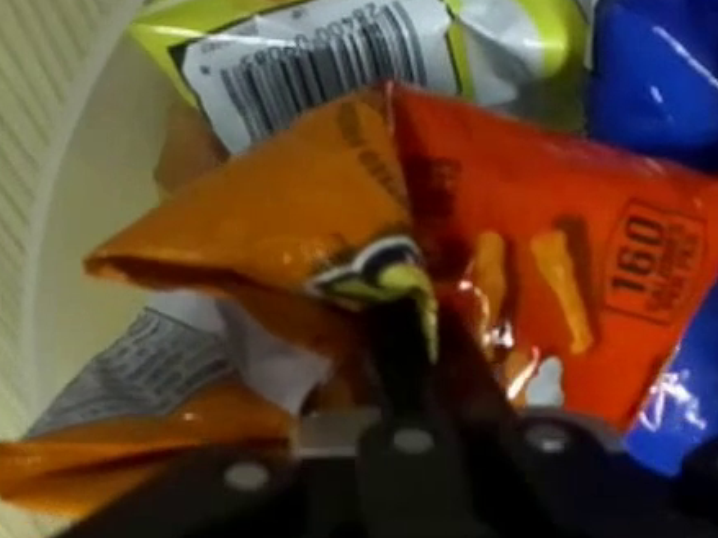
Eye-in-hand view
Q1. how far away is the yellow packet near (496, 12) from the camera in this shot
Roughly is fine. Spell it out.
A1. Eight inches

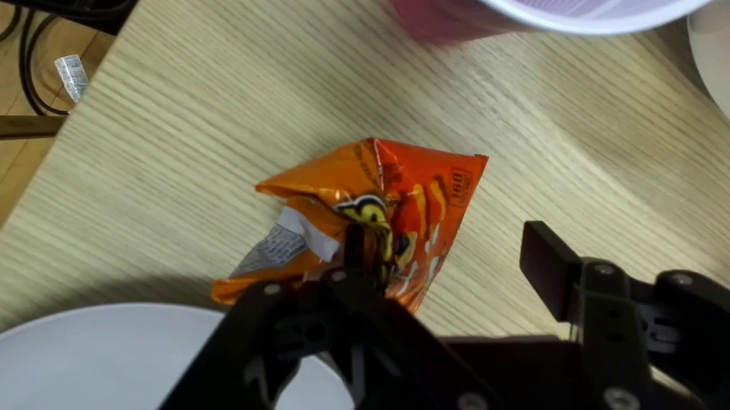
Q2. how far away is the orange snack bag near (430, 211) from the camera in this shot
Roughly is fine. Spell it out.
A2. Seven inches

